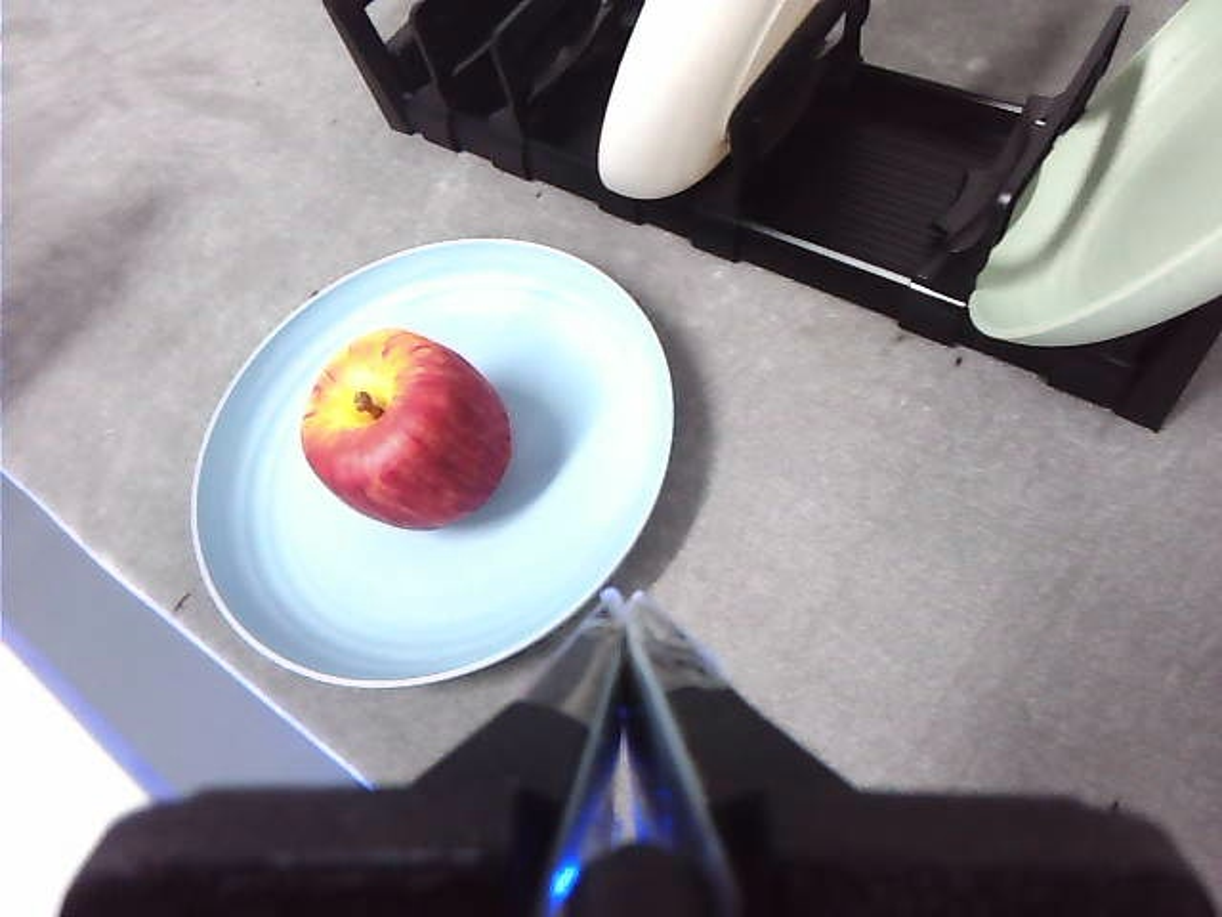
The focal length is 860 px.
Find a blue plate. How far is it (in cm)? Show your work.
Position in the image: (552, 384)
Endpoints: (205, 578), (662, 349)
Apparent size = √((662 − 205)² + (578 − 349)²) = 511 px
Physical size ≈ 20.0 cm
Distance = focal length × physical size / apparent size = 860 × 20.0 / 511 = 33.7 cm
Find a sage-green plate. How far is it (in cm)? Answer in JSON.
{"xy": [1127, 182], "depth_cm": 33.4}
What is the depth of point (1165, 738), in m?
0.27
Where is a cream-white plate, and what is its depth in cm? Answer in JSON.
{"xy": [676, 86], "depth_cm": 27.2}
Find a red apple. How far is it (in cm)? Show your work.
Position in the image: (407, 428)
Endpoints: (321, 371), (492, 493)
Apparent size = √((492 − 321)² + (493 − 371)²) = 210 px
Physical size ≈ 7.6 cm
Distance = focal length × physical size / apparent size = 860 × 7.6 / 210 = 31.1 cm
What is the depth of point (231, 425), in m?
0.37
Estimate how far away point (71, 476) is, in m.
0.41
